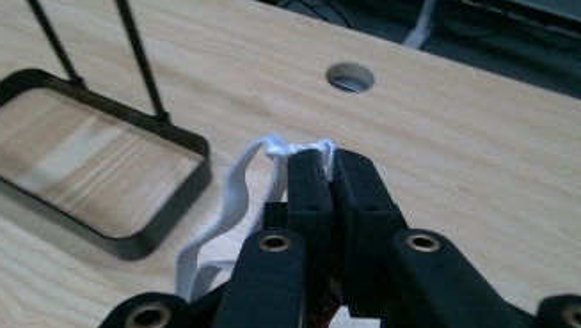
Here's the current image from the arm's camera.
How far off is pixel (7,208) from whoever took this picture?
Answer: 0.273 meters.
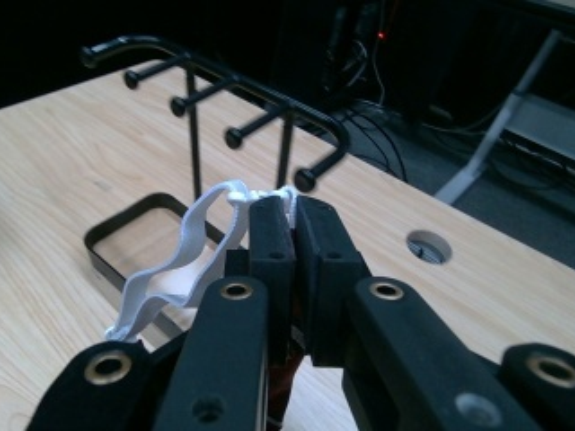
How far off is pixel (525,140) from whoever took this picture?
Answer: 1.830 meters.
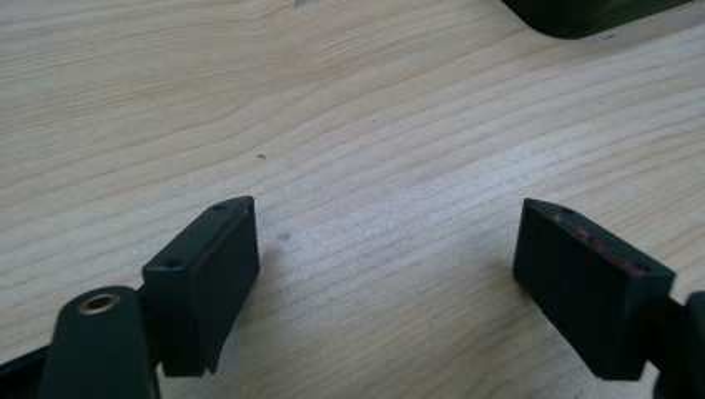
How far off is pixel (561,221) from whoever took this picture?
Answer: 0.073 meters.
